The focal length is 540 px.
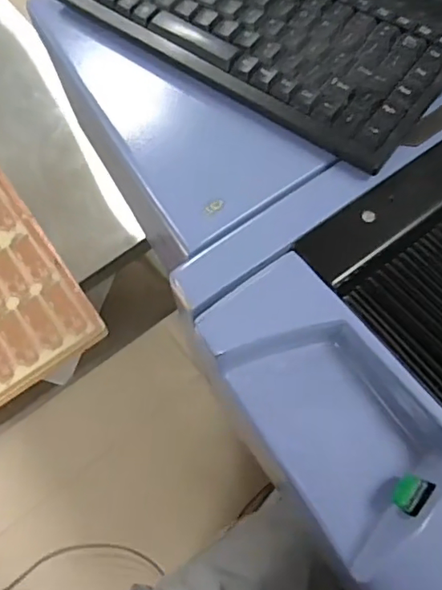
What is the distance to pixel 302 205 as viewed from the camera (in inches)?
13.40

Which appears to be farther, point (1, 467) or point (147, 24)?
point (1, 467)

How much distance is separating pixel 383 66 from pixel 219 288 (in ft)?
0.616

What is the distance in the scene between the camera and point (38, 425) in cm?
124.3

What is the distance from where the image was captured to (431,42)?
354 millimetres

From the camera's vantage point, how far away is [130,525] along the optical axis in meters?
1.216

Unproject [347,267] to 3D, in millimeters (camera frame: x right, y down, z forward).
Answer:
(75, -16, 320)

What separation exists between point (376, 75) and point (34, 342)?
0.458m

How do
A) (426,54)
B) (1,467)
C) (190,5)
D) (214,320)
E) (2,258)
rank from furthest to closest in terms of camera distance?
(1,467)
(2,258)
(190,5)
(426,54)
(214,320)

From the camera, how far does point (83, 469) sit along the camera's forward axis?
124.1 centimetres

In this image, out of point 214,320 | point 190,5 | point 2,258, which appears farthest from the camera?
point 2,258

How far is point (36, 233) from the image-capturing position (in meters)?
0.683

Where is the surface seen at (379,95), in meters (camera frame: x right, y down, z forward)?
(0.103, -0.130, 0.344)

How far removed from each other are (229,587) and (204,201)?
34.2 centimetres

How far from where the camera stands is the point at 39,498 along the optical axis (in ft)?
3.994

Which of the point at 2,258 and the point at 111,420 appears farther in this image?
the point at 111,420

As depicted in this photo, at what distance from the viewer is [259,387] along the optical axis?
0.321 metres

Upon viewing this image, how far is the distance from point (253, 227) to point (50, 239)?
1.345 feet

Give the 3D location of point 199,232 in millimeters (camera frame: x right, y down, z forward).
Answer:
(-13, -40, 342)

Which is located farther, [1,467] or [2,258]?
[1,467]

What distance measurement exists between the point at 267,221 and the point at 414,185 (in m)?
0.097

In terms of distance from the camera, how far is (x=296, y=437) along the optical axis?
316 mm

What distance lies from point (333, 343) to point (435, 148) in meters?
0.149
